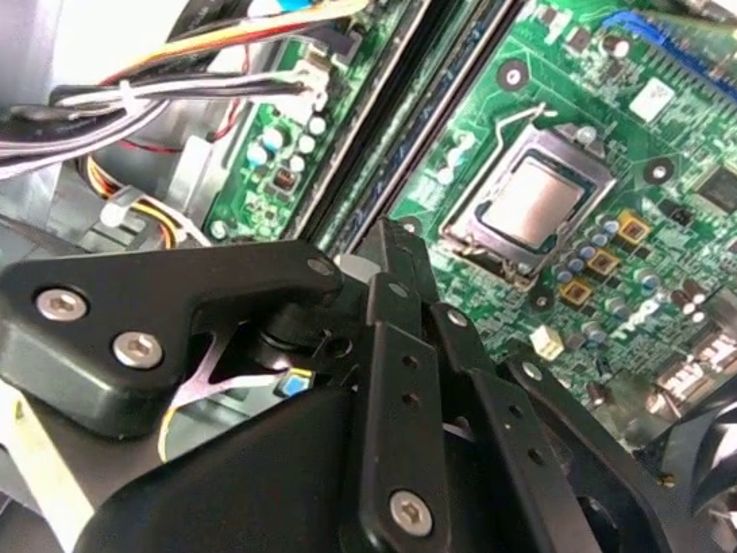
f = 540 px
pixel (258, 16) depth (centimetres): 15.4
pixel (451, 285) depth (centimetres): 25.5
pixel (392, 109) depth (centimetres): 20.9
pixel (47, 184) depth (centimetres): 18.7
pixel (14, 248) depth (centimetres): 24.1
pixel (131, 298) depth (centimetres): 8.2
